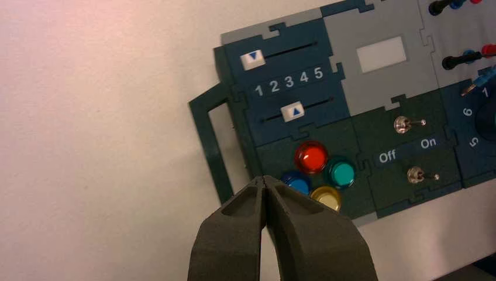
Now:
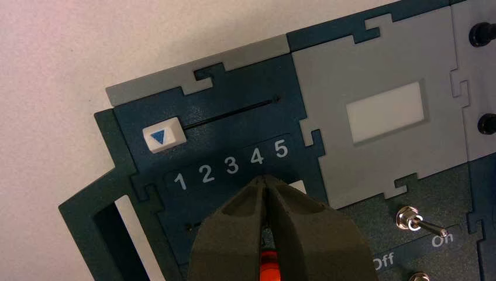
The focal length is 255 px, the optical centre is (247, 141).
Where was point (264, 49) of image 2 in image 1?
[307, 15]
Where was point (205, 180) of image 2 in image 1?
[273, 90]
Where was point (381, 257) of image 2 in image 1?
[386, 152]
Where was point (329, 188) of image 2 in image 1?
[348, 100]
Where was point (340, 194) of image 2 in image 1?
[356, 105]
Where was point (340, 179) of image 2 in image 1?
[355, 95]
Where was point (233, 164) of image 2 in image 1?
[290, 81]
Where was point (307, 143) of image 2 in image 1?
[334, 71]
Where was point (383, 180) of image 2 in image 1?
[383, 97]
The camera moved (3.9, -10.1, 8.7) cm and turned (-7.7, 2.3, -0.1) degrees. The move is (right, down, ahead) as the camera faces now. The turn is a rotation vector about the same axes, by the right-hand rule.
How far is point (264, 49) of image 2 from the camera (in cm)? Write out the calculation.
Match in image 1: (307, 15)
Lens distortion: small
Without the rotation = (307, 15) rotated by (7.7, -2.3, 0.1) degrees = (301, -29)
Disparity in y = -29 - 49 = -78 px
Pixels from centre = -29 - 141 = -170 px
Depth = (focal length * move down - pixels from centre * move ahead) / disparity = (255 * (-10.1) - (-170) * 8.7) / (-78) = (-2575.5 - (-1479)) / (-78) = -1096.5 / (-78) = 14.1 cm
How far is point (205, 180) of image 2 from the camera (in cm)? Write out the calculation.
Match in image 1: (273, 90)
Lens distortion: small
Without the rotation = (273, 90) rotated by (7.7, -2.3, 0.1) degrees = (264, 53)
Disparity in y = 53 - 180 = -127 px
Pixels from centre = 53 - 141 = -88 px
Depth = (focal length * move down - pixels from centre * move ahead) / disparity = (255 * (-10.1) - (-88) * 8.7) / (-127) = (-2575.5 - (-765.6)) / (-127) = -1809.9 / (-127) = 14.3 cm
